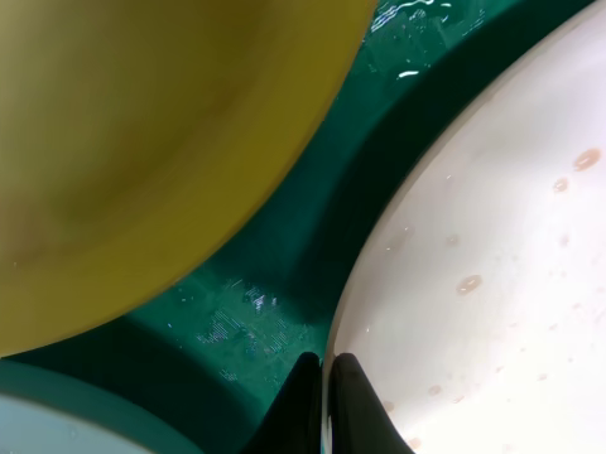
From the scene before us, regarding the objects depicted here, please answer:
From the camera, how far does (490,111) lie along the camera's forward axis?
8.4cm

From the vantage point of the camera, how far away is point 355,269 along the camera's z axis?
0.10 meters

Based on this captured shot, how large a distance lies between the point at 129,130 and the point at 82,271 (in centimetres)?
3.0

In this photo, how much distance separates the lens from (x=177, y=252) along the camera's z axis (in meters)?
0.07

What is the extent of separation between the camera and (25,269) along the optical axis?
0.09m

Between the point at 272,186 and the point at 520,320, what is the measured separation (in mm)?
81

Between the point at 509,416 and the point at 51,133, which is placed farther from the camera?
the point at 509,416

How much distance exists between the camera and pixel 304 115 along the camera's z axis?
0.06 meters

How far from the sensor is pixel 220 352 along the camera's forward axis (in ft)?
0.36

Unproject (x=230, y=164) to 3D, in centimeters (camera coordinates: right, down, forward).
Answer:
(-1.3, -1.1, 7.6)

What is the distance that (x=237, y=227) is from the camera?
7.0cm

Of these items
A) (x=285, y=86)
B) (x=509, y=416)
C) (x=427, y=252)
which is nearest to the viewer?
(x=285, y=86)

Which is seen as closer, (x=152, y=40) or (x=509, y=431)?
(x=152, y=40)

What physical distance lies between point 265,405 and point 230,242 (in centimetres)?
5.2

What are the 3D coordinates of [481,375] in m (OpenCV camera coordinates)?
(0.051, 0.042, 0.113)

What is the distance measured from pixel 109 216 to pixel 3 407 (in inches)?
2.30

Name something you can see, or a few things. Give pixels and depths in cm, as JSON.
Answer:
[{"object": "white plate", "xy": [552, 254], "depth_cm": 9.9}]

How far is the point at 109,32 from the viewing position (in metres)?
0.07
